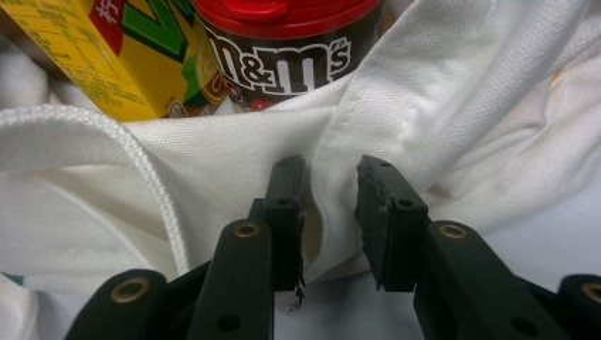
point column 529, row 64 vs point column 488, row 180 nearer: point column 529, row 64
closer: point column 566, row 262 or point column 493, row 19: point column 493, row 19
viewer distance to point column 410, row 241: 7 cm
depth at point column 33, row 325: 11 cm
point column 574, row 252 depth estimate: 11 cm
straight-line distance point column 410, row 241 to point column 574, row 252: 8 cm
